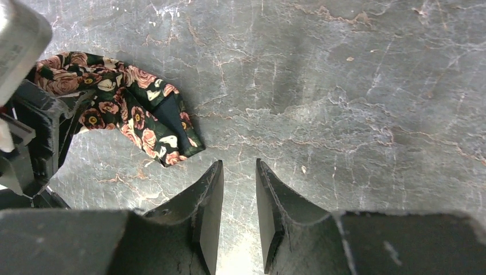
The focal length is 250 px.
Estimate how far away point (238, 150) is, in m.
0.195
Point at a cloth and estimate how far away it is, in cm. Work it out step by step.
Position in the image: (137, 106)
Edge pixels: (108, 129), (134, 66)
Apparent span = sqrt((134 - 108)^2 + (129 - 66)^2) = 68 px
Physical span ≈ 6.7 cm
Depth = focal length * physical span / apparent span = 250 * 6.7 / 68 = 24.6 cm
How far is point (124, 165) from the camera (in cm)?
28.1
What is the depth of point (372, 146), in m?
0.144
